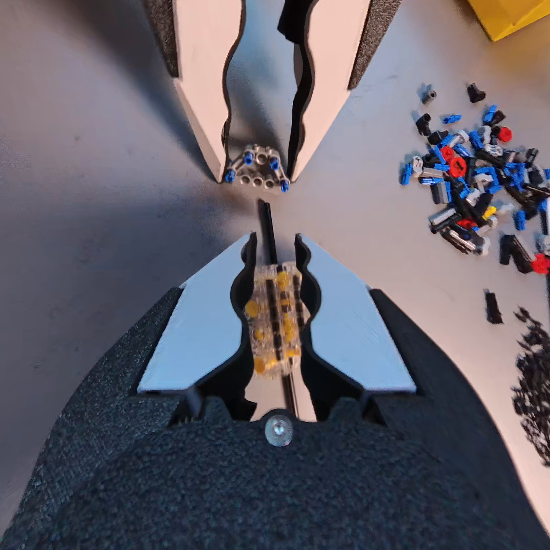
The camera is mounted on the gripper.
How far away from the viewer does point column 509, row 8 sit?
roughly 19.0 cm
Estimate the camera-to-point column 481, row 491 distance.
roughly 4.8 cm
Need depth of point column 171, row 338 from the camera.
roughly 7.7 cm
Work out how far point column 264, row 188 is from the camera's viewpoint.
roughly 17.4 cm
